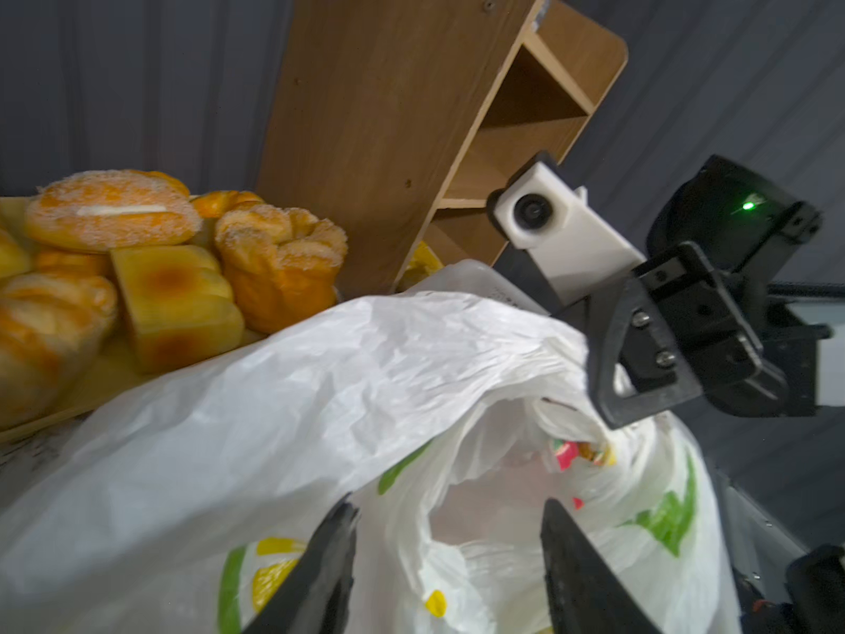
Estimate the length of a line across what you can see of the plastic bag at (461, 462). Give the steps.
Actual span ≈ 22.8 cm
Edges: (54, 464), (702, 462)
Span in the image = sqrt((702 - 54)^2 + (464 - 462)^2) = 648 px
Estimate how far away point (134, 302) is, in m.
0.26
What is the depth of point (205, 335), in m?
0.29
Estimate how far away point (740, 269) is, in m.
0.23
